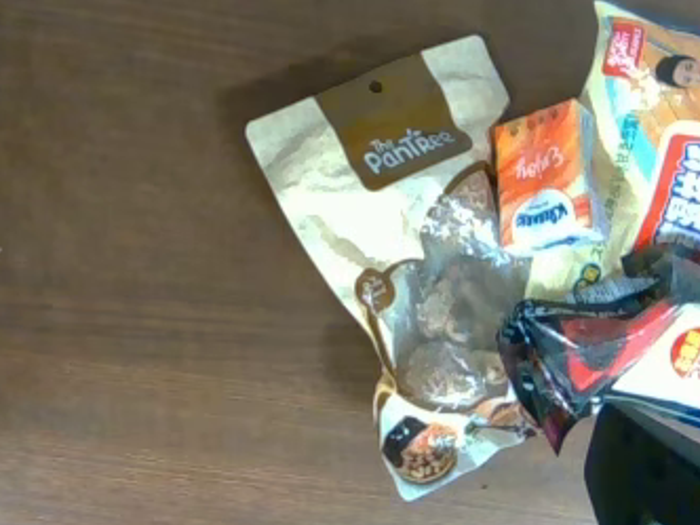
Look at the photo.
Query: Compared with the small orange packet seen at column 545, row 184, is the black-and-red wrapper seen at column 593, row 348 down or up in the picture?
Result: Down.
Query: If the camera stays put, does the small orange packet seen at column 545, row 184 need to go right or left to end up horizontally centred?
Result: Left.
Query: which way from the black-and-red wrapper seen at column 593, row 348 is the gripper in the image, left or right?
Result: Left.
